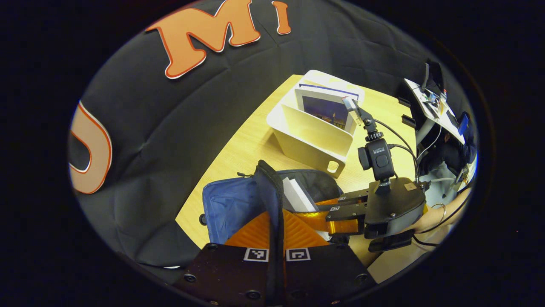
Point <235, 101> lies at roughly 50 cm from the camera.
The picture puts point <225, 94> at a depth of 42 cm.
Compared with point <248, 248>, point <244, 91> is farther from the lens by 43 cm.
The scene depth at point <335, 84> is 43 cm.
Checking point <291, 240> against point <325, 127>, the farther from the camera turns out to be point <325, 127>.
